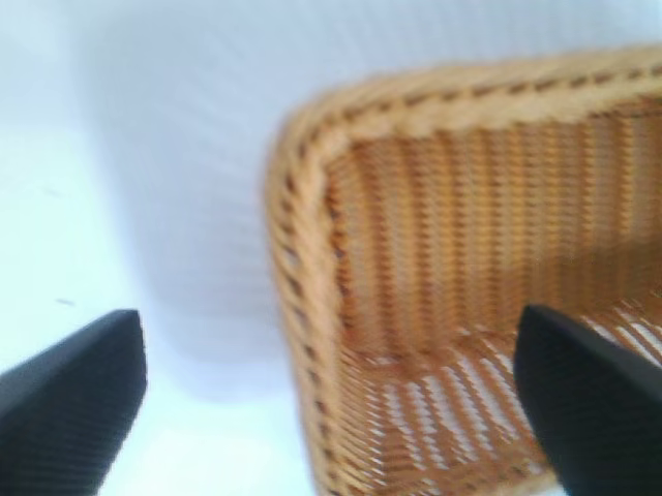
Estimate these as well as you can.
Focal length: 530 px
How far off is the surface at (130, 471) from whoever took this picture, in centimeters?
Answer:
29.9
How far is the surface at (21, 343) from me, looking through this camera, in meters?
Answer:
0.268
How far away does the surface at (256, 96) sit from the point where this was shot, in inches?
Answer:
10.4
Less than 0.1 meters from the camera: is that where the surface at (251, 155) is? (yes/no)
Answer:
no
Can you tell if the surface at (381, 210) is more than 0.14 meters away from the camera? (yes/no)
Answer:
yes
